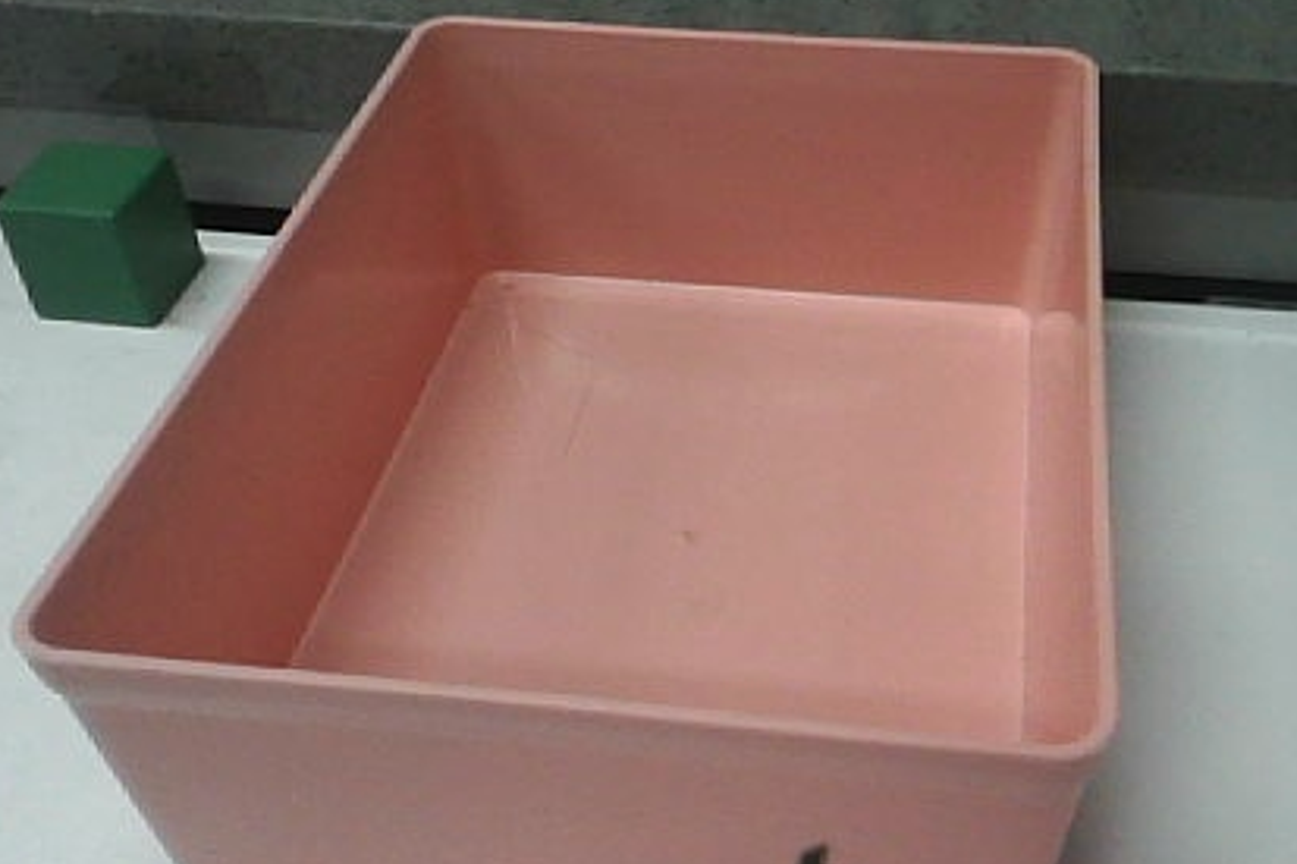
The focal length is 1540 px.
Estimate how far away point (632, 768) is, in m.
0.334
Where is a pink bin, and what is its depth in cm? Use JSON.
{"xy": [604, 535], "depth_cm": 50.4}
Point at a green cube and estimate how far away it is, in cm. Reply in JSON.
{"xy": [95, 221], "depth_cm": 56.2}
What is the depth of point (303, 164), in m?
0.615
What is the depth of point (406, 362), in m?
0.540
